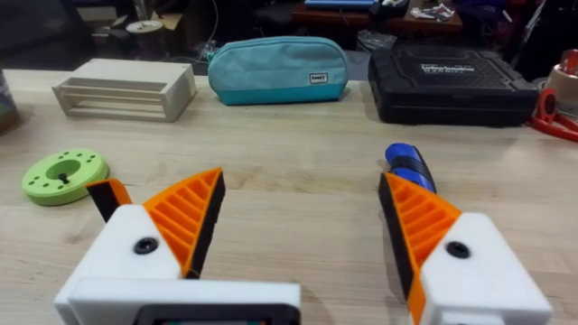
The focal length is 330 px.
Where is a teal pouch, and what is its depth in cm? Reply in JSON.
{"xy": [278, 69], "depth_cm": 54.5}
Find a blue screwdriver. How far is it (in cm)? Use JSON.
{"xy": [410, 166], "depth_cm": 38.5}
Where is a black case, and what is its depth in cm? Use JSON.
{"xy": [451, 86], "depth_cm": 48.9}
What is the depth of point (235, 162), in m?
0.446
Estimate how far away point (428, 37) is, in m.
1.354
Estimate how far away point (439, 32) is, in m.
1.285
